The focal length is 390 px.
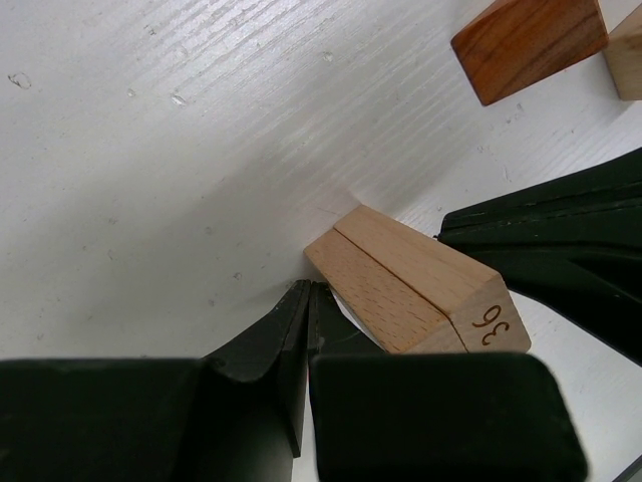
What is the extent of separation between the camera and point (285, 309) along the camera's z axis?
111mm

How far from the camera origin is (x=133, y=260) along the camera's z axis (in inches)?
5.10

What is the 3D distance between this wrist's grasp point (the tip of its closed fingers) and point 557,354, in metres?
0.148

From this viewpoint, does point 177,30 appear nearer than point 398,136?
Yes

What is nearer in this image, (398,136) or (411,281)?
(411,281)

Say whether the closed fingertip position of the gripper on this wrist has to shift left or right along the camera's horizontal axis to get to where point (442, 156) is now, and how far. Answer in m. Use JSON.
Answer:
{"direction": "right", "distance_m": 0.052}

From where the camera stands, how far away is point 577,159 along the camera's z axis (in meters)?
0.174

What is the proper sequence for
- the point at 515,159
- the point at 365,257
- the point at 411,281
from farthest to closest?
the point at 515,159
the point at 365,257
the point at 411,281

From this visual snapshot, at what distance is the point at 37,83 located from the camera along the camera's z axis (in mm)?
108

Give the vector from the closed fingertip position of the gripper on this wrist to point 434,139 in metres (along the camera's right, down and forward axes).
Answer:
(0.048, -0.057, 0.000)

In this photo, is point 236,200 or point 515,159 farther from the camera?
point 515,159

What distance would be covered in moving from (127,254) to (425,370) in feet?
0.396

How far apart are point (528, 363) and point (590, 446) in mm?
281

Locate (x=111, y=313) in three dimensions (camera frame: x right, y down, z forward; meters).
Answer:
(-0.072, 0.023, 0.132)

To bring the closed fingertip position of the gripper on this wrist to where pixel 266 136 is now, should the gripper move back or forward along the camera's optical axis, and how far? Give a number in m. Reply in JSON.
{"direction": "back", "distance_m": 0.018}

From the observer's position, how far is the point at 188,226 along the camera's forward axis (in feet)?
0.432

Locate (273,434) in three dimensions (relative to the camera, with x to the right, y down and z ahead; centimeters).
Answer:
(-0.9, 3.3, 6.8)

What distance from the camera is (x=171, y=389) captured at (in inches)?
1.33

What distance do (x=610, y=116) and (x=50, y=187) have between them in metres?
0.220

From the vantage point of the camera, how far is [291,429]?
99 mm

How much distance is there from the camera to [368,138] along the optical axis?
0.142 m

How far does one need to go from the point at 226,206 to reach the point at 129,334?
56mm

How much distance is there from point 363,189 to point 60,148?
0.322 feet

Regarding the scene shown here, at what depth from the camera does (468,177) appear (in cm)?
15.9

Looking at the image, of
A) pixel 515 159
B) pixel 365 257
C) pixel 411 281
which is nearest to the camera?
pixel 411 281

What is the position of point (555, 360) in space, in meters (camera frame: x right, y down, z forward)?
(0.124, 0.061, 0.208)

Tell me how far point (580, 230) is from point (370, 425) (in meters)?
0.067
